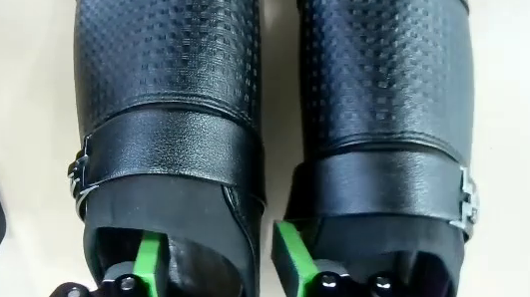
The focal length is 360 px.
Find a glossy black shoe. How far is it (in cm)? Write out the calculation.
Location: (169, 62)
Edges: (80, 121), (259, 121)
Apparent size = 259 − 80 = 179 px
True size ≈ 6.7 cm
Depth = focal length × true size ÷ apparent size = 360 × 6.7 ÷ 179 = 13.5 cm
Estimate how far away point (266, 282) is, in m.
0.227
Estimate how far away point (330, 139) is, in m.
0.131
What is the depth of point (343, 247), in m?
0.113
